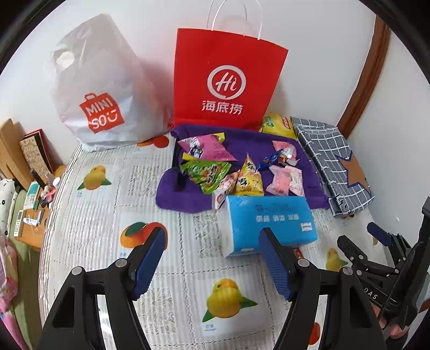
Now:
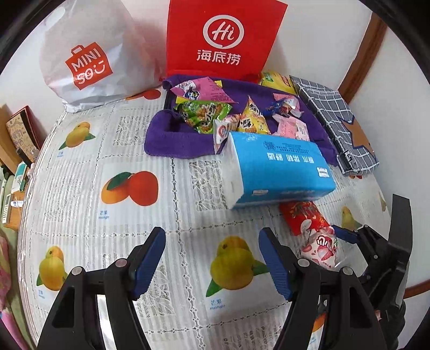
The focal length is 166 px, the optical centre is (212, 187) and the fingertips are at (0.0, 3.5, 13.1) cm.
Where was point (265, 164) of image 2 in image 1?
[253, 226]
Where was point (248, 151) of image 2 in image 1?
[240, 215]
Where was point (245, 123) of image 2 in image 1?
[242, 181]
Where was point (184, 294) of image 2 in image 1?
[185, 319]
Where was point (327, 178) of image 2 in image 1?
[309, 231]
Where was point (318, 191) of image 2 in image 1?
[301, 242]
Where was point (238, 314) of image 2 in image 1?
[226, 336]
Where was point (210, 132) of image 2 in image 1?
[212, 189]
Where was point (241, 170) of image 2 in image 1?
[233, 233]
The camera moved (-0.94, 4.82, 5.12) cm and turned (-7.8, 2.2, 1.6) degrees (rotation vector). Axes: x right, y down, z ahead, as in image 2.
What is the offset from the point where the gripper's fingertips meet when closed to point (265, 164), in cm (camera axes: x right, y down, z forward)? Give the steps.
Match in image 1: (253, 226)
Lens distortion: too large to triangulate
Depth by eye ≈ 17.8 cm
Right of the camera ≈ 6.0 cm
Down from the camera ≈ -2.5 cm
Offset = (right, down, depth) − fingertips = (6.0, -2.5, 17.8) − (0.0, 3.5, 13.1) = (6.0, -6.0, 4.7) cm
Between the fingers? no
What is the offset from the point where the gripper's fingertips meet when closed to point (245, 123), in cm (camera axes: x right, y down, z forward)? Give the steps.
Match in image 1: (242, 181)
Lens distortion: too large to triangulate
Depth by eye ≈ 24.1 cm
Right of the camera ≈ 5.3 cm
Down from the camera ≈ -10.0 cm
Offset = (right, down, depth) − fingertips = (5.3, -10.0, 24.1) − (0.0, 3.5, 13.1) = (5.3, -13.5, 11.0) cm
Between the fingers? no
